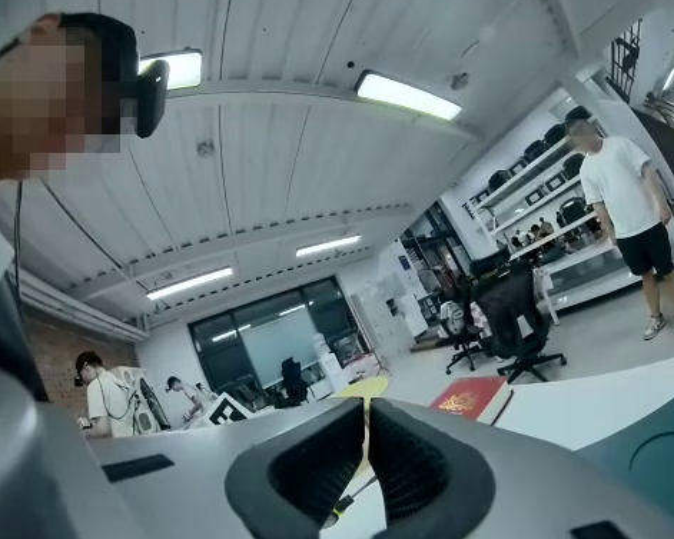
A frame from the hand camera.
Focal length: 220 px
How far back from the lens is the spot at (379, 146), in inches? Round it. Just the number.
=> 98
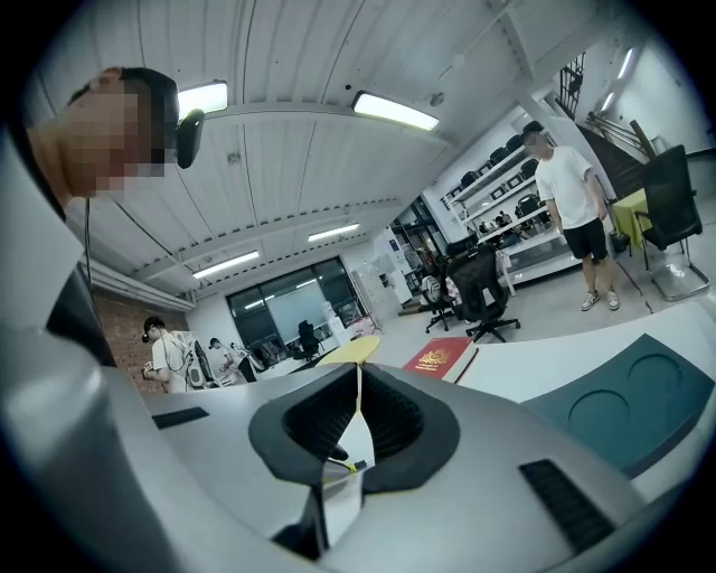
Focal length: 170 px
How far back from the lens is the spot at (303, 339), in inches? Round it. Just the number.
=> 152
